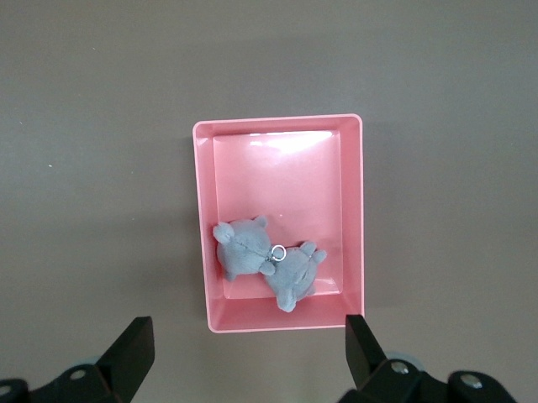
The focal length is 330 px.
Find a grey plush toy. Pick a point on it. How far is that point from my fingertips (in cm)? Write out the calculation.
Where the fingertips would meet: pixel (249, 321), depth ≈ 16.4 cm
Grey plush toy: pixel (292, 280), depth ≈ 52.0 cm
Forward = object depth − fingertip depth = 52.0 − 16.4 = 35.6 cm
Right of the fingertips ≈ 4.4 cm
Down from the fingertips ≈ 6.5 cm
Distance = √(forward² + right² + down²) = √(35.6² + 4.4² + 6.5²) = 36.5 cm
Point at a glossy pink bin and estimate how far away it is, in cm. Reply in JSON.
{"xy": [290, 170], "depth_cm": 56.5}
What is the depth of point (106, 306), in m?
0.598
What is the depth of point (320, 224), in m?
0.578
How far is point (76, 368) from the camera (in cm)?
10.5
